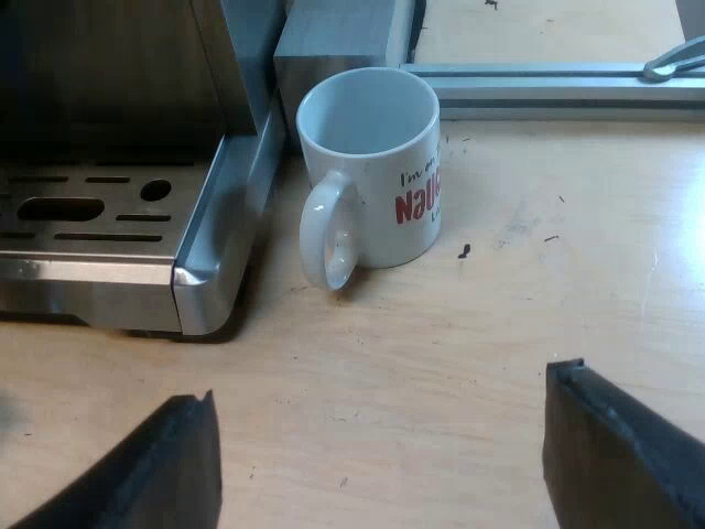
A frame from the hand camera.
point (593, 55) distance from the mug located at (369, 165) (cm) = 29.0
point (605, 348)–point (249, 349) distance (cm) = 20.4
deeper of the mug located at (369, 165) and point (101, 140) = point (101, 140)
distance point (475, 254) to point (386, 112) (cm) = 10.5
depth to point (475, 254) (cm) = 43.1
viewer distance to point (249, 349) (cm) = 40.2
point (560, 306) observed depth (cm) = 39.9
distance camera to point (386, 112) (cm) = 41.6
